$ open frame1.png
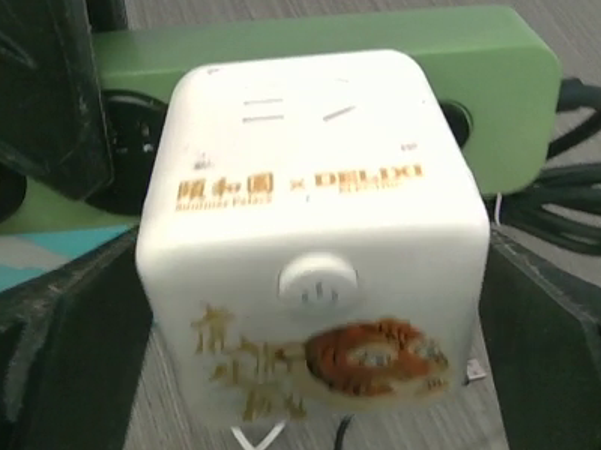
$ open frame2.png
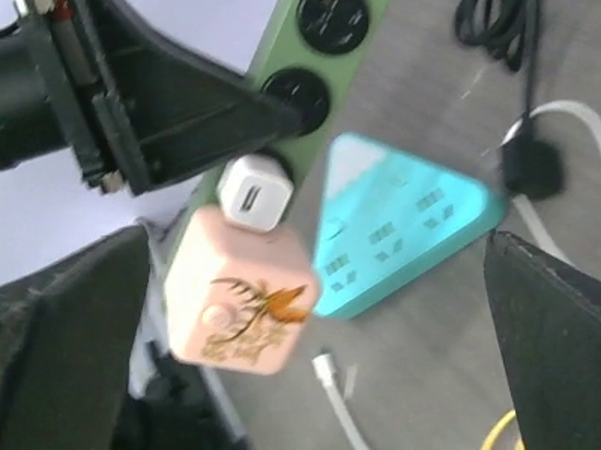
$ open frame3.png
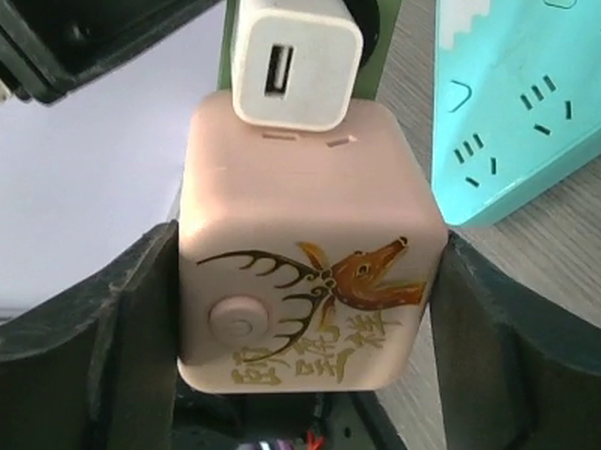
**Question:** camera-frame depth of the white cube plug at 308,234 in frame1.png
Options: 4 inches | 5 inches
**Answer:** 4 inches

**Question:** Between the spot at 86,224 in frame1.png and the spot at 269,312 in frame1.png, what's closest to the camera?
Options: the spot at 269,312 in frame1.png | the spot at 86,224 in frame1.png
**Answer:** the spot at 269,312 in frame1.png

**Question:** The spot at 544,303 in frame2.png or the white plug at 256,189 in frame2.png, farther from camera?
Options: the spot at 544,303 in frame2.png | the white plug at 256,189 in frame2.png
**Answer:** the white plug at 256,189 in frame2.png

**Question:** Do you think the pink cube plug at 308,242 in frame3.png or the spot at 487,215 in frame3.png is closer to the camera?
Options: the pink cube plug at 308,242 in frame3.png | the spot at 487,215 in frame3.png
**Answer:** the pink cube plug at 308,242 in frame3.png

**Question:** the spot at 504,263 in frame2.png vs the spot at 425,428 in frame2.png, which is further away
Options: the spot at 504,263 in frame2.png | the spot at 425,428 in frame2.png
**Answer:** the spot at 425,428 in frame2.png

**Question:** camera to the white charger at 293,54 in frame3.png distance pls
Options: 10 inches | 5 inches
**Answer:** 5 inches

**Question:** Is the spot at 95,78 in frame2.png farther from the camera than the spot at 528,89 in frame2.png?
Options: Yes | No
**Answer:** No

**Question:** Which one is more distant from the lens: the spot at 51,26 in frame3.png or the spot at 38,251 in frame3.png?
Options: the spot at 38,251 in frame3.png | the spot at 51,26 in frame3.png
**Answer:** the spot at 38,251 in frame3.png

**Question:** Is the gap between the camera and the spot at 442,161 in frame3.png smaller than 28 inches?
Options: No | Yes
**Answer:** Yes

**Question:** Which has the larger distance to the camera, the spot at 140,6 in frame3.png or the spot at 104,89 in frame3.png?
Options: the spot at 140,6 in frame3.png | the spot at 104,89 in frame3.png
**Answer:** the spot at 104,89 in frame3.png

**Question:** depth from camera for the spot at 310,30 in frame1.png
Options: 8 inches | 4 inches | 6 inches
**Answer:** 6 inches

